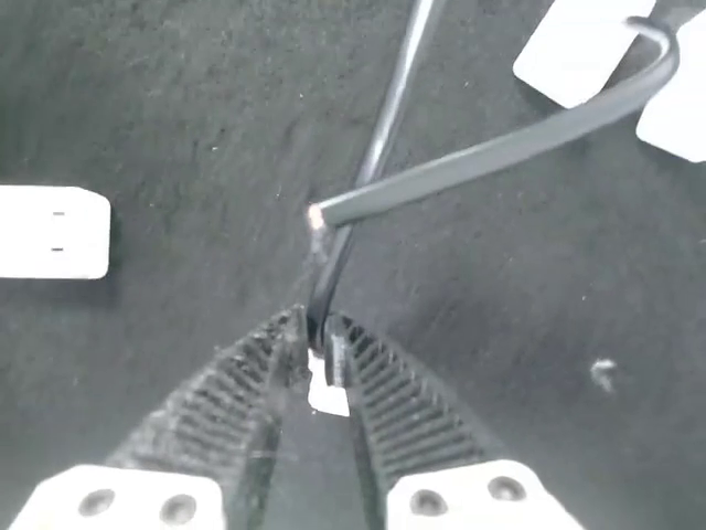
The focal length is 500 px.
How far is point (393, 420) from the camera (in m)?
0.12
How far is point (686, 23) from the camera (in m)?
0.19
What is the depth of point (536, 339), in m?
0.18
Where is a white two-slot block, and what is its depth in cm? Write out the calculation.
Pixel: (50, 231)
Endpoints: (55, 187), (55, 278)
Span in pixels = 278 − 187 = 91 px
Real span ≈ 3.3 cm
Depth = focal length × real span ÷ span in pixels = 500 × 3.3 ÷ 91 = 18.1 cm
